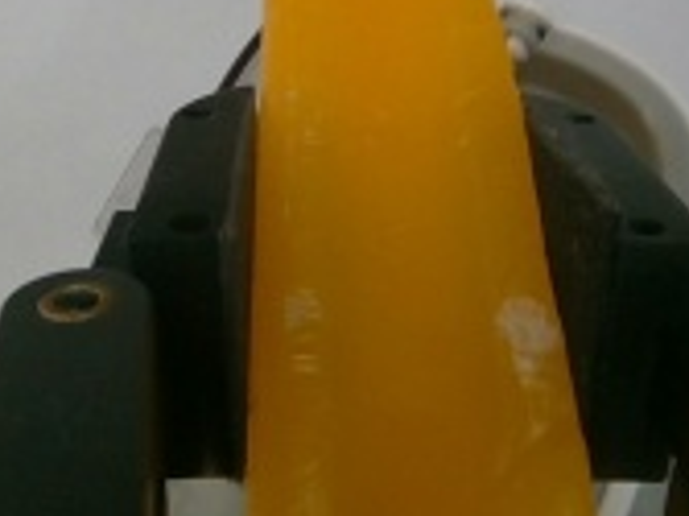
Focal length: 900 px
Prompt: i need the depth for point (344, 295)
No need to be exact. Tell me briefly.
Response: I'd estimate 0.09 m.

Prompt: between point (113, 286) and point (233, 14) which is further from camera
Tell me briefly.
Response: Point (233, 14) is farther.

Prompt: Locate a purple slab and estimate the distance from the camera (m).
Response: The camera can't see the purple slab from here.

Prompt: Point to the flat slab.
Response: (414, 291)

